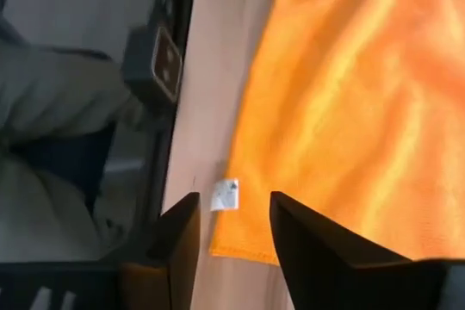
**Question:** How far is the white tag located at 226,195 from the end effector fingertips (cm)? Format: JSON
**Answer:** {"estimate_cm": 9.3}

